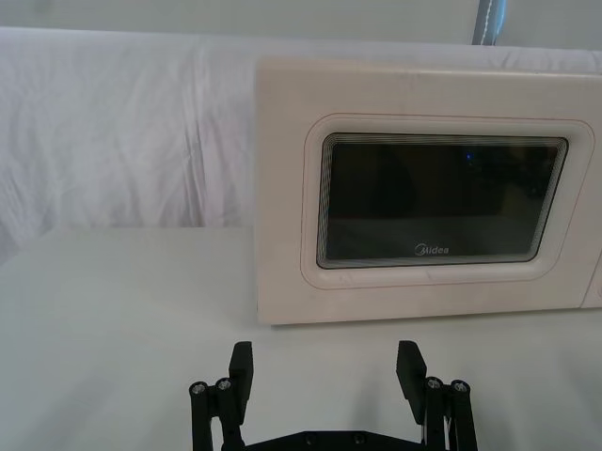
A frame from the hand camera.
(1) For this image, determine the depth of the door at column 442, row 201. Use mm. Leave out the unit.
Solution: 344
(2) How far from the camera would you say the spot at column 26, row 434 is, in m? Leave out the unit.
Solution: 0.270
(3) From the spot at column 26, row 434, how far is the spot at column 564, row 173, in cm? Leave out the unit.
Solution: 49.4
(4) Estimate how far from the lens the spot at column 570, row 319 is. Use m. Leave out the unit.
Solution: 0.408
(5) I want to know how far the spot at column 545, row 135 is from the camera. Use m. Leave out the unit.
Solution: 0.326
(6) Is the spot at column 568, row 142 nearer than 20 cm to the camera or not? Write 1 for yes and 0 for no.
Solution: 0
